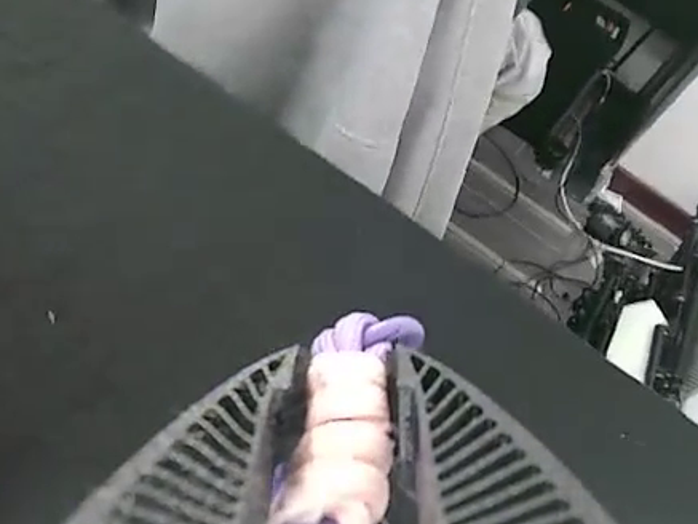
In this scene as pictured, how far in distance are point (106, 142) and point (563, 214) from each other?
1377 millimetres

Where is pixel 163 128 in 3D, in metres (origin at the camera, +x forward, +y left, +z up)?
(0.508, 0.128, 0.092)

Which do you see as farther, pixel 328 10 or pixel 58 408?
pixel 328 10

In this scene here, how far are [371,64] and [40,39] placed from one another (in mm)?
263

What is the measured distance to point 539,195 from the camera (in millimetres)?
1700

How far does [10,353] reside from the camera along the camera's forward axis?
396 millimetres

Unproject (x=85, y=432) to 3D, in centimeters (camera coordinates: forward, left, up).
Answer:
(38.6, 13.5, -8.7)

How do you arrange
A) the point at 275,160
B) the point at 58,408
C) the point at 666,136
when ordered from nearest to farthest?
the point at 58,408
the point at 275,160
the point at 666,136

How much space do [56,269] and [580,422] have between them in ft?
1.11

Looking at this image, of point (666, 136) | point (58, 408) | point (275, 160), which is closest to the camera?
point (58, 408)

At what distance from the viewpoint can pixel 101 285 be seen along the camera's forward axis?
0.43 metres

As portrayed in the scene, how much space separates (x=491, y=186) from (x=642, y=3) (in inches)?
19.70

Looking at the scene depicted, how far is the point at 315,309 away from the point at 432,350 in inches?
3.20

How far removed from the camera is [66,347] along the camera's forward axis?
40.6 centimetres

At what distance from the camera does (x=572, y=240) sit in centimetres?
165.1

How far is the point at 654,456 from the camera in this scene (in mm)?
479

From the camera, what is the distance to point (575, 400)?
0.48 metres

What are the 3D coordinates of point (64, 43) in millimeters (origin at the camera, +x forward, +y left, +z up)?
(523, 200, 154)

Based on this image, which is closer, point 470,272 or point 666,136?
point 470,272

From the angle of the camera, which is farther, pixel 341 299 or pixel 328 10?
pixel 328 10

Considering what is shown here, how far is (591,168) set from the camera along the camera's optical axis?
1.74m

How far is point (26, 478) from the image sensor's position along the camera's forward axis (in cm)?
36.7

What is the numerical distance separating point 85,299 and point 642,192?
1598 millimetres
